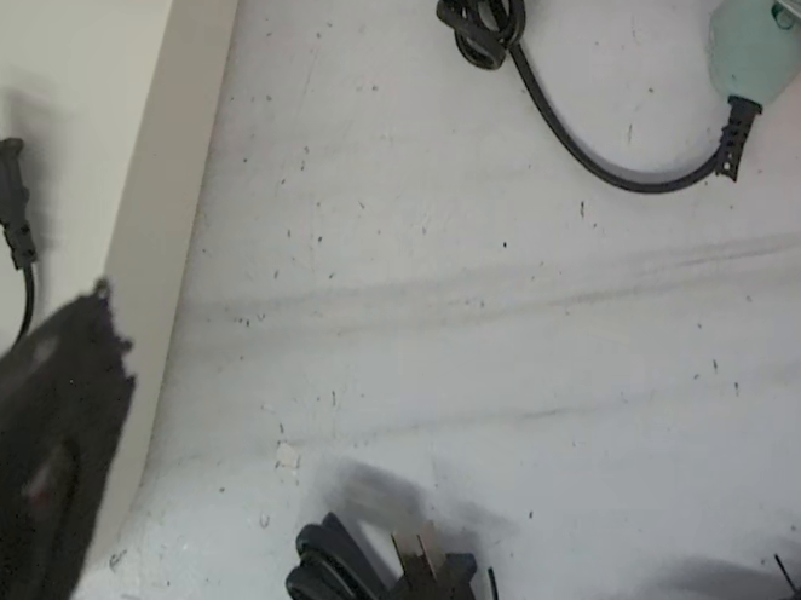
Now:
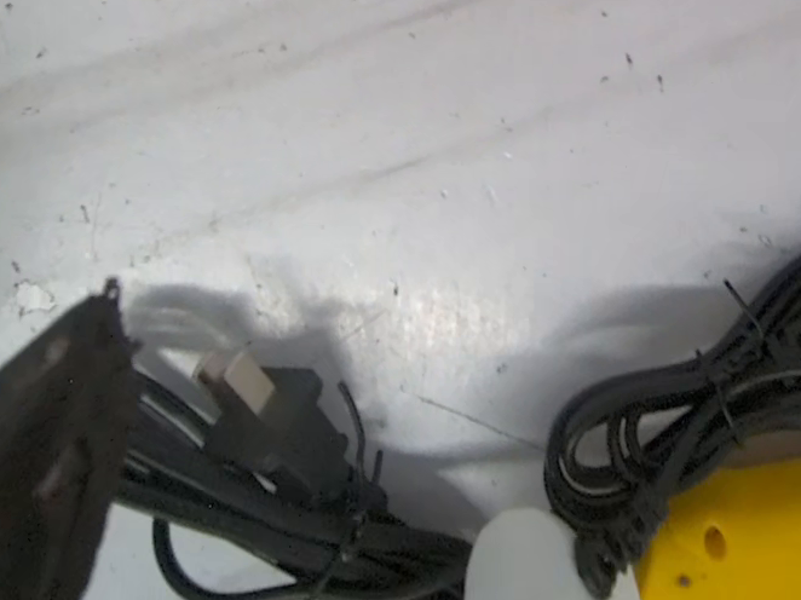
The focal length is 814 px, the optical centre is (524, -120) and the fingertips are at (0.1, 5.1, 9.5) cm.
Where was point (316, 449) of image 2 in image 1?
out of view
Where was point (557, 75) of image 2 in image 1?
[662, 366]
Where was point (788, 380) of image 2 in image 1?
out of view
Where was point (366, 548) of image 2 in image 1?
out of view
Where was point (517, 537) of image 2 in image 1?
out of view
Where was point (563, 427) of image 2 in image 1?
out of view
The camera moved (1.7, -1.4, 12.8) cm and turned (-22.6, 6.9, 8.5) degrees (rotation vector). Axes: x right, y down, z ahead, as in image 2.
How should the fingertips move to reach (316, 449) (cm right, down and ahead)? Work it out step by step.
In image 1: out of view, so can't triangulate
Depth by eye ≈ 17.8 cm
Right of the camera ≈ -4.5 cm
Down from the camera ≈ 11.6 cm
Offset = (right, down, depth) − fingertips = (-4.5, 11.6, 17.8) − (0.1, 5.1, 9.5) = (-4.6, 6.5, 8.3) cm
Between the fingers? no
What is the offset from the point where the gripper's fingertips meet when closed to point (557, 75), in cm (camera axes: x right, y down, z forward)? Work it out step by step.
In image 1: (662, 366)
Lens distortion: small, but non-square pixels can throw off triangulation
Depth by eye ≈ 19.7 cm
Right of the camera ≈ 0.8 cm
Down from the camera ≈ 4.4 cm
Offset = (right, down, depth) − fingertips = (0.8, 4.4, 19.7) − (0.1, 5.1, 9.5) = (0.7, -0.7, 10.2) cm
Between the fingers? no
